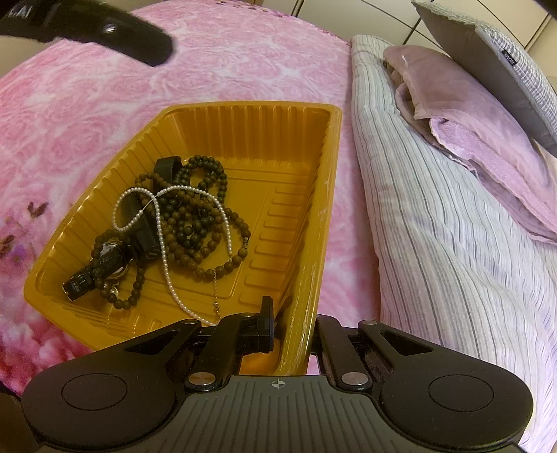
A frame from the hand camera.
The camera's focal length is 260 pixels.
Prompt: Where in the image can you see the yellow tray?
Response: (244, 132)

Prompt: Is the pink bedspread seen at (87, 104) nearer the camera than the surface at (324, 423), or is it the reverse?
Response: the surface at (324, 423)

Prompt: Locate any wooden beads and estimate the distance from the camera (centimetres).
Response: (198, 223), 21.7 centimeters

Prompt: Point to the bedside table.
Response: I'd need a view that shows the bedside table, and this one doesn't.

